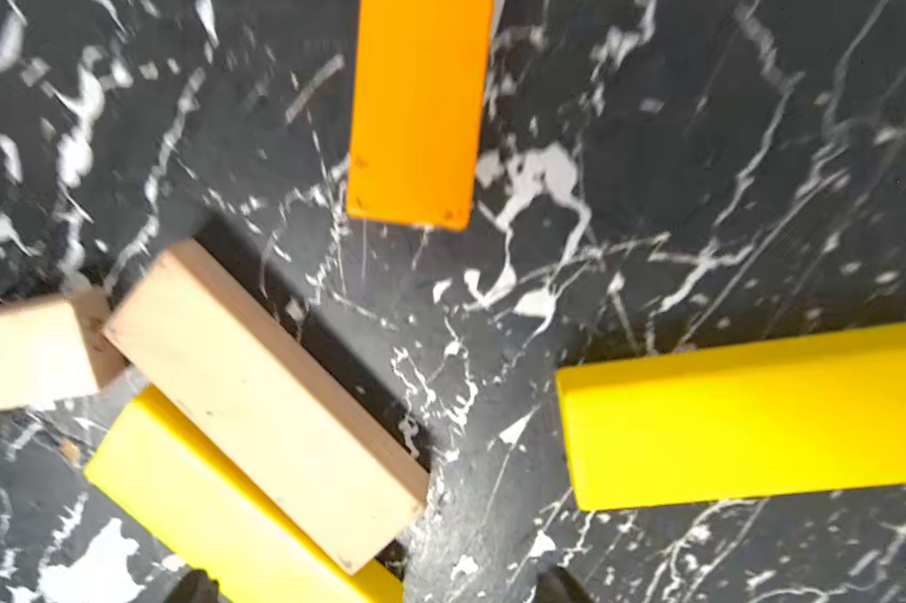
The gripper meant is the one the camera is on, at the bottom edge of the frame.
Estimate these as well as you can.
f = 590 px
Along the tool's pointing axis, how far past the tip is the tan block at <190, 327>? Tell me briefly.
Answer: 2.4 inches from the fingertips.
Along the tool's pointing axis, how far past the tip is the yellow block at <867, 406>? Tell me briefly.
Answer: 1.5 inches from the fingertips.
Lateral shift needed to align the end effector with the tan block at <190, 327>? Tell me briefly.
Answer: Maybe 1.9 inches left.
